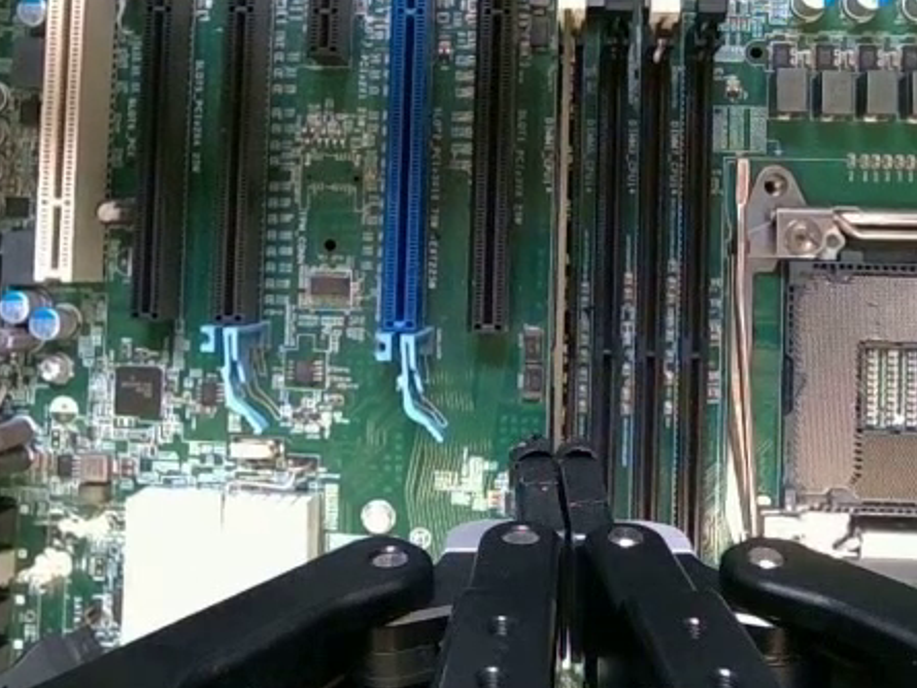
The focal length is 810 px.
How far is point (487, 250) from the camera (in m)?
0.19
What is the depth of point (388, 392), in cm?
19.6
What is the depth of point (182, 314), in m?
0.20
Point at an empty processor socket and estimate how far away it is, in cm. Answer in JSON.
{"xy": [905, 361], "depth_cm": 18.8}
